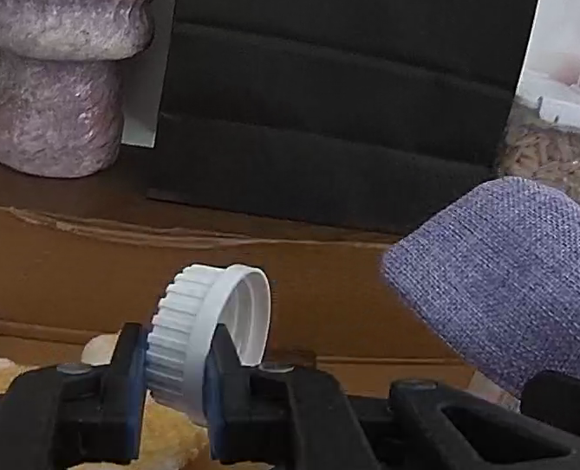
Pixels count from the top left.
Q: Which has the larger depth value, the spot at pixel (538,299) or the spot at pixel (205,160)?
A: the spot at pixel (205,160)
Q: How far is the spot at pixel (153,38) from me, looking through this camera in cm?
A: 45.2 cm
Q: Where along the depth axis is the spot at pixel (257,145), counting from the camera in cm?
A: 45.5 cm
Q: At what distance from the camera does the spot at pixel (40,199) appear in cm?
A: 42.3 cm
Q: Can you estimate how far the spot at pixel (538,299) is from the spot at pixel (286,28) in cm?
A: 29.7 cm
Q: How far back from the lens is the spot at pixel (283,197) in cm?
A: 47.5 cm
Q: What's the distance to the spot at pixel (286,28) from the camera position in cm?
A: 42.3 cm
